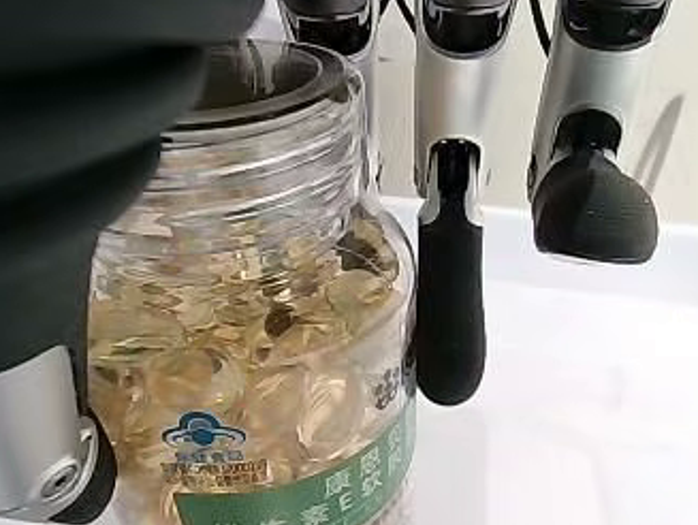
From the viewpoint of this photo, the spot at pixel (154, 278) is 82 mm away.
The Euclidean distance from the spot at pixel (154, 278) to the spot at pixel (163, 278) measures 1 mm.
The spot at pixel (182, 240) has a depth from the camera of 81 mm.
The depth at the spot at pixel (163, 278) is 83 mm.
